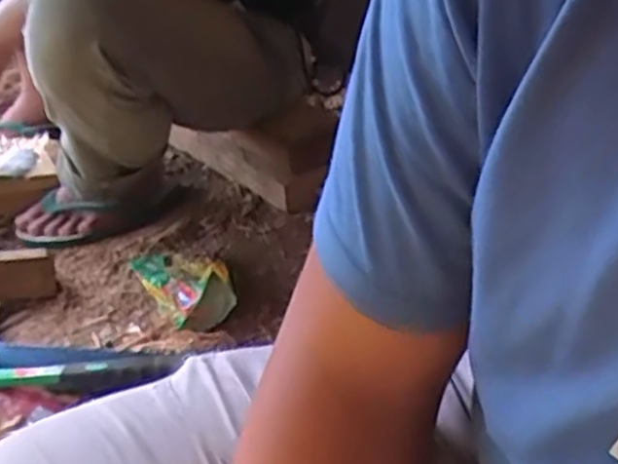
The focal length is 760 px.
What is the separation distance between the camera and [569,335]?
0.945ft

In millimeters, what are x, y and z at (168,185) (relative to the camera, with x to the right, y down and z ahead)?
(-233, -77, 1259)

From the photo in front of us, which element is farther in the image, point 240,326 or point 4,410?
point 240,326

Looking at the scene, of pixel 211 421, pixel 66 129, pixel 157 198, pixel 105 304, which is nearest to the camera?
pixel 211 421

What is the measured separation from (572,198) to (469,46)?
6.6 centimetres

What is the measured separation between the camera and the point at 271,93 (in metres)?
1.097

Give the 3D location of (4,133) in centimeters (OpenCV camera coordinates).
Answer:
(-53.3, -17.3, 132.4)

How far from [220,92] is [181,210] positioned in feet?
0.788

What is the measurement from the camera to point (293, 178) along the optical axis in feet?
3.671

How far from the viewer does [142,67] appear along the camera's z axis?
79.3 cm

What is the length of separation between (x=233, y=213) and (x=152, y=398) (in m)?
0.599

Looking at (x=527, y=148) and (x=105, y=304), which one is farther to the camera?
(x=105, y=304)

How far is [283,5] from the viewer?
108.3cm

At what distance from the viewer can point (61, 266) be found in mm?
1036

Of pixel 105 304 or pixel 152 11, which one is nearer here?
pixel 152 11

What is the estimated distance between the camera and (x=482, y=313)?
0.320m

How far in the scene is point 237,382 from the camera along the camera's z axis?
0.532 meters

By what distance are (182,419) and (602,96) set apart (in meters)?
0.364

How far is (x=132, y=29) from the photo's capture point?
78.8 cm

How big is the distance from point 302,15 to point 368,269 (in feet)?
2.720

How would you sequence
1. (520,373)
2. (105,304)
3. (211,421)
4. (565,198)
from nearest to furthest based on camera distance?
(565,198) < (520,373) < (211,421) < (105,304)

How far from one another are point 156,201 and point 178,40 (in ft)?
1.427

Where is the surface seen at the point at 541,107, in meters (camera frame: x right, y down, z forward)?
(0.080, -0.043, 0.262)
